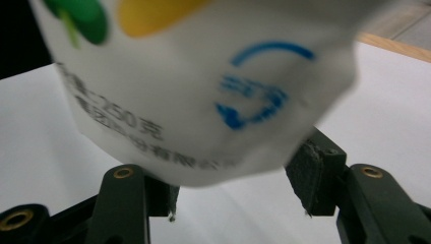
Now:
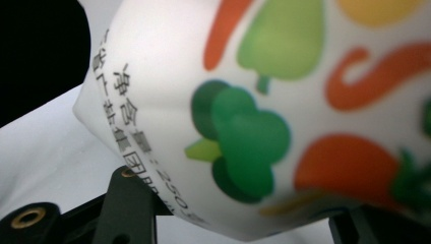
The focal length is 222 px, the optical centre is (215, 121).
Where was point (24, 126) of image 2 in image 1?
out of view
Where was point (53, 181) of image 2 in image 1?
out of view
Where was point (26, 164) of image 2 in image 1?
out of view
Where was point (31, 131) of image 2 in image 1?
out of view
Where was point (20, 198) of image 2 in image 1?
out of view
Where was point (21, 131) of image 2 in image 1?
out of view
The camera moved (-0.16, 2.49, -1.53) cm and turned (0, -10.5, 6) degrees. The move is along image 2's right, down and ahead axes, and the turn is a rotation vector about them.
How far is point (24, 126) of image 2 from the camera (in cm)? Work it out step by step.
Same point in image 1: out of view, so can't triangulate
Estimated depth: about 28.0 cm
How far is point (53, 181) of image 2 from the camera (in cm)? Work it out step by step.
Same point in image 1: out of view, so can't triangulate
Estimated depth: about 19.9 cm
